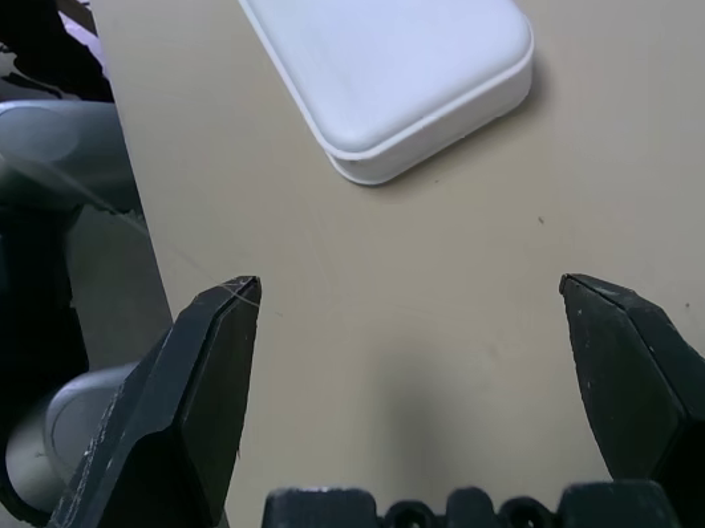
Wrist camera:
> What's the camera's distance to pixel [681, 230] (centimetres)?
Depth: 16.8 centimetres.
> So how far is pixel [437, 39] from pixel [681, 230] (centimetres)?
Around 10.8 centimetres, point to point.
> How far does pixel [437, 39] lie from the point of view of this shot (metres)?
0.190 metres, roughly.
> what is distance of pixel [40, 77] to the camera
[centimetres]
Estimated at 106.5 centimetres.
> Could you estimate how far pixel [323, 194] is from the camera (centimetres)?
Somewhere near 20.6 centimetres.
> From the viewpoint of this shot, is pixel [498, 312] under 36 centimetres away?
yes
